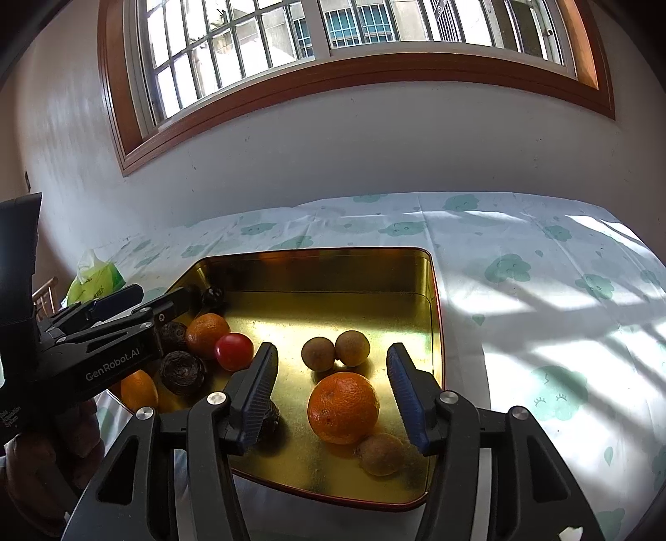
> Does the spot at pixel 319,467 lie farther from the camera than the spot at pixel 324,153? Yes or no?
no
> Does the spot at pixel 210,365 lie farther from the camera than the spot at pixel 252,286? Yes or no?
no
> Does the spot at pixel 242,306 lie farther from the camera than the spot at pixel 210,162? Yes or no?
no
> Next, the distance between the spot at pixel 319,467 and the spot at pixel 210,365. Use inches. Leave out the unit.
5.0
